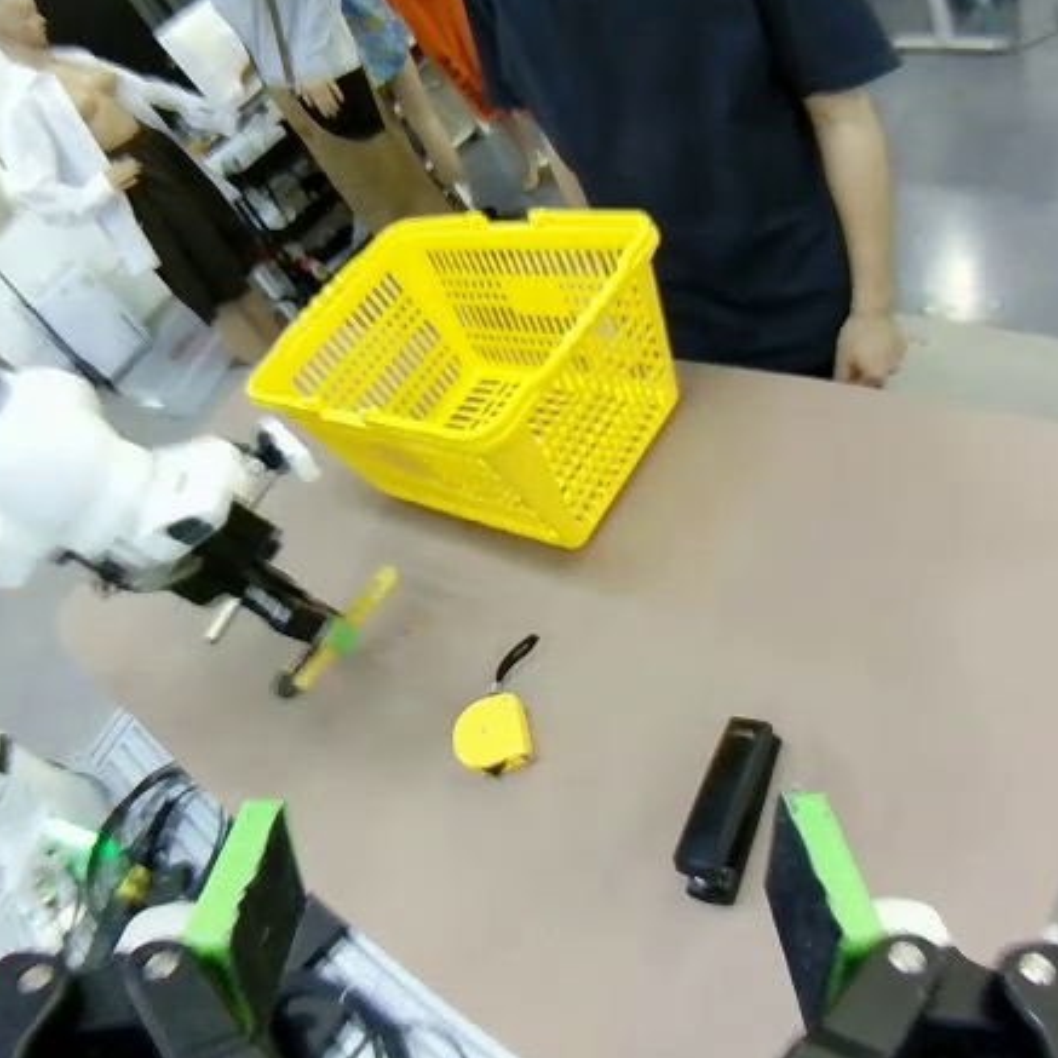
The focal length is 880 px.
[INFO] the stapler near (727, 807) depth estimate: 51.2 centimetres
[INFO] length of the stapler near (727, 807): 12.2 centimetres
